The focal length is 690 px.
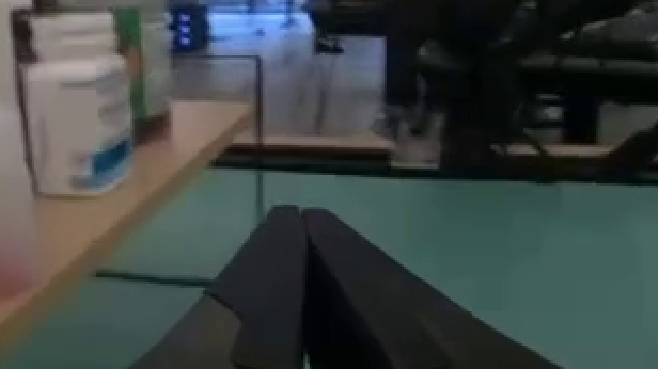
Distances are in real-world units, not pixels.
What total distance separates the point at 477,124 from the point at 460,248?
0.198m

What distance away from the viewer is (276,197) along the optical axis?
0.719 metres

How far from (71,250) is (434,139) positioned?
0.625 meters

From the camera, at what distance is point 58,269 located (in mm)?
248

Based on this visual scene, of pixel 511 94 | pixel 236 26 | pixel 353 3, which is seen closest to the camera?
pixel 353 3

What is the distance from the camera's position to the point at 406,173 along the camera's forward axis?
77.1 centimetres

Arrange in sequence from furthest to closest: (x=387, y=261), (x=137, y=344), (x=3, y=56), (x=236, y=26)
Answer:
(x=236, y=26)
(x=137, y=344)
(x=3, y=56)
(x=387, y=261)

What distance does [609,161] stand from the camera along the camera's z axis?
73.8 centimetres

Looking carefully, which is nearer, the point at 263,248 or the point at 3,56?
the point at 263,248

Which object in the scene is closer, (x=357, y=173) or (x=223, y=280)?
(x=223, y=280)

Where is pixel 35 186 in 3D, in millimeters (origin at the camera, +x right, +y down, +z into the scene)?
(-140, 1, 315)

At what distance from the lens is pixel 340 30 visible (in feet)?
2.034

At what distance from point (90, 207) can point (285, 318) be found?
0.846 ft

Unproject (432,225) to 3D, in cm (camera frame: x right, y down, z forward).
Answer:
(9.2, 3.6, 65.5)

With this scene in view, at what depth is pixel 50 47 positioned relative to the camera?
11.68 inches

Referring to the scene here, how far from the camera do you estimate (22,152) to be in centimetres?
23.2

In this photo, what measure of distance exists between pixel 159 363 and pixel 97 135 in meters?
0.264

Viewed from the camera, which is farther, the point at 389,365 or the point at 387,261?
the point at 387,261

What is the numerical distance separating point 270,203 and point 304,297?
622mm

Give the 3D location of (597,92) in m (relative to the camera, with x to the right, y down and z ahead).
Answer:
(0.399, -0.141, 1.091)

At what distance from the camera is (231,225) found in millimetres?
655

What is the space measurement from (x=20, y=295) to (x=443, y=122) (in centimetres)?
61.2

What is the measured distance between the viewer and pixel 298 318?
0.072 meters
